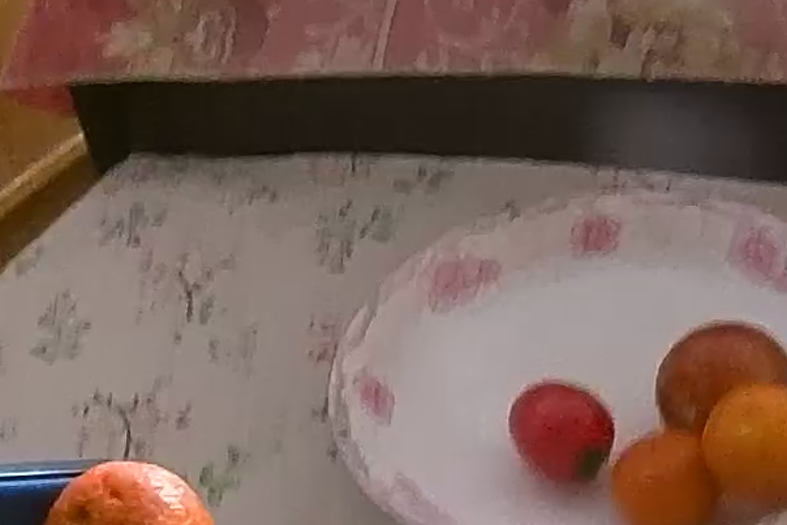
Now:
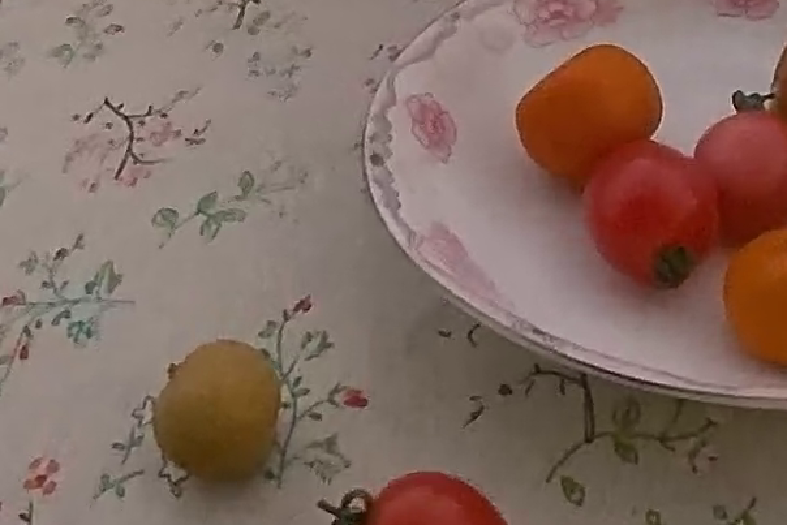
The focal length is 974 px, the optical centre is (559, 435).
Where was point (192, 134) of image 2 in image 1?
[178, 418]
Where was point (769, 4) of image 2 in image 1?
[612, 241]
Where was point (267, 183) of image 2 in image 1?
[250, 453]
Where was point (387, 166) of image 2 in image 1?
[352, 438]
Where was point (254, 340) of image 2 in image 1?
out of view
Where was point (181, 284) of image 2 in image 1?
out of view
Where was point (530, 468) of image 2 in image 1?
out of view
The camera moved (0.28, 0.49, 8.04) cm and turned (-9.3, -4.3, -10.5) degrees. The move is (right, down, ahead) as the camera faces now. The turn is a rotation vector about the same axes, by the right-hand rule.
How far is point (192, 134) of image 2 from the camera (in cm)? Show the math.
Same point in image 1: (178, 418)
Lens distortion: too large to triangulate
Depth ~ 27.5 cm
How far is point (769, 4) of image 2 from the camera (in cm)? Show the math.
Same point in image 1: (612, 241)
Lens distortion: too large to triangulate
Depth ~ 27.1 cm
